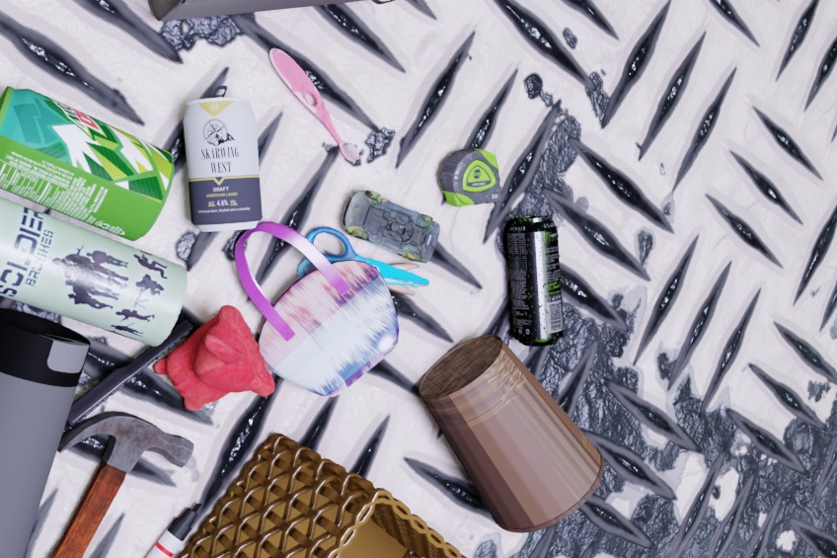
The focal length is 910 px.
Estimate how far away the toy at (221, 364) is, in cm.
79.1
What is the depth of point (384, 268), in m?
0.884
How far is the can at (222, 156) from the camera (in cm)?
80.7
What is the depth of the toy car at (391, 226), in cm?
90.4
